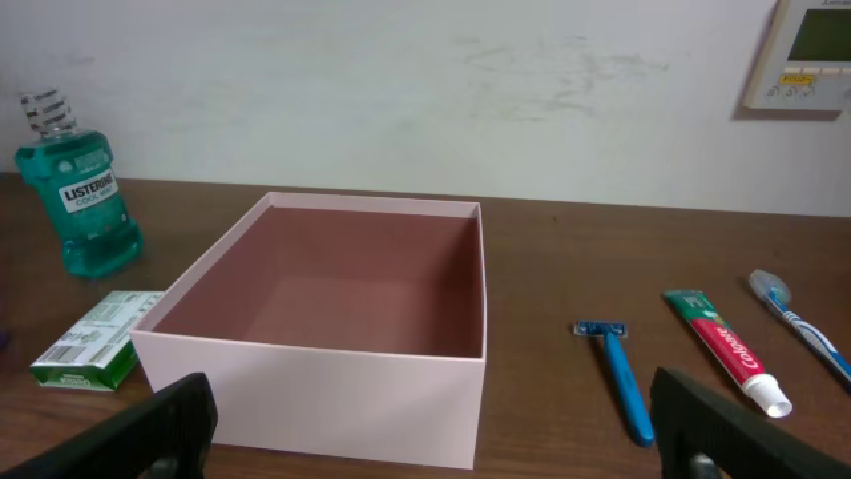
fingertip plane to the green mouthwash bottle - 305 mm
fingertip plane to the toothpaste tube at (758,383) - 159 mm
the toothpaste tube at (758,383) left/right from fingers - right by 234 mm
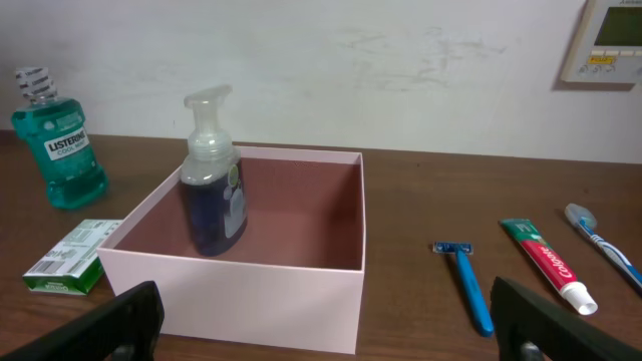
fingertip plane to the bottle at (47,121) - 305 mm
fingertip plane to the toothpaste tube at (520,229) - 261 mm
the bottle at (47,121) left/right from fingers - left by 326 mm
